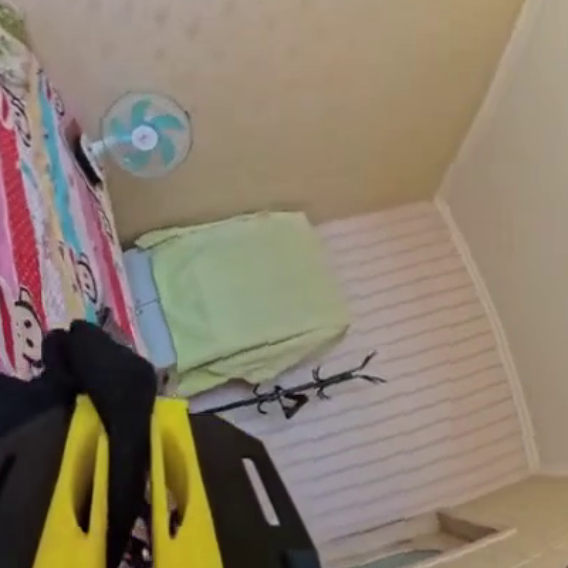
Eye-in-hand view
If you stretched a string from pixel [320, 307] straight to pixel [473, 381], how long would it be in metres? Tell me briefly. About 1.21 metres apart.
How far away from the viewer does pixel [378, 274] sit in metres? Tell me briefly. Roughly 2.80 metres.
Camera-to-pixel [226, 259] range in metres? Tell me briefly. 2.30 metres from the camera.
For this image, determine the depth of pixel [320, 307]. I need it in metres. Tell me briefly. That's 2.35 metres.
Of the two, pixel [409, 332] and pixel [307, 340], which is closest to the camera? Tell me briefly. Going with pixel [307, 340].
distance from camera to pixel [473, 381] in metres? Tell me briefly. It's 2.63 metres away.
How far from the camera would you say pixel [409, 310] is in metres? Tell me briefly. It's 2.74 metres away.
